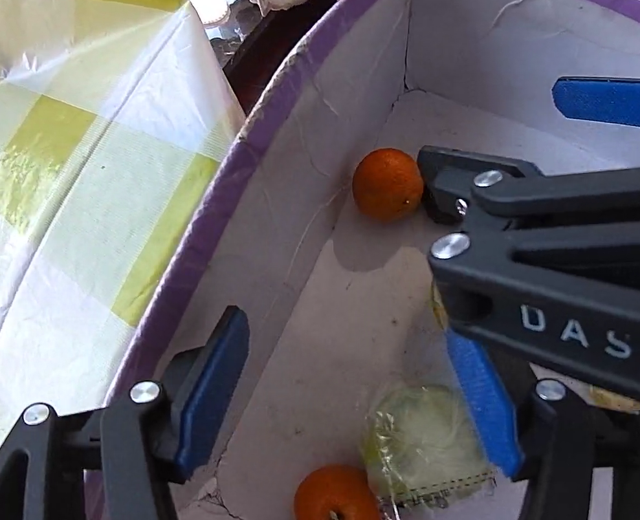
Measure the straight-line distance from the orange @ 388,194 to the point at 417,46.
10.0 cm.
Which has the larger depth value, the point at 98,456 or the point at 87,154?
The point at 87,154.
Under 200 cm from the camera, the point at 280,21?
Yes.
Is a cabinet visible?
No.
